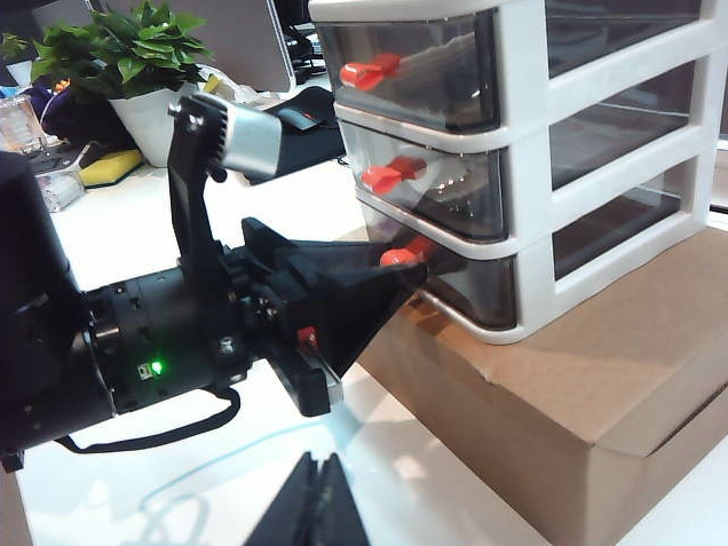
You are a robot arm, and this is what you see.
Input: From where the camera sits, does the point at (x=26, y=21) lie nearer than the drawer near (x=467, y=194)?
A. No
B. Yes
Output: A. No
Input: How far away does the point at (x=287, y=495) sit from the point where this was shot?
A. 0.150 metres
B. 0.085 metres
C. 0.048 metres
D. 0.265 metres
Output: B. 0.085 metres
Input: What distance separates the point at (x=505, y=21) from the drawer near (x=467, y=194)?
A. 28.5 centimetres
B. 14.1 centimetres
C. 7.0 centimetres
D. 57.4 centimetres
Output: C. 7.0 centimetres
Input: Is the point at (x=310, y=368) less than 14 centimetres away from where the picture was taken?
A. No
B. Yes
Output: A. No
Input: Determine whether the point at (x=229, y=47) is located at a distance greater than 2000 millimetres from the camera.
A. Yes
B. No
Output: B. No
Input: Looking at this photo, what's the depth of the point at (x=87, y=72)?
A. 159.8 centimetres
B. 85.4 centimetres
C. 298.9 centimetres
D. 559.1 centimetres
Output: B. 85.4 centimetres
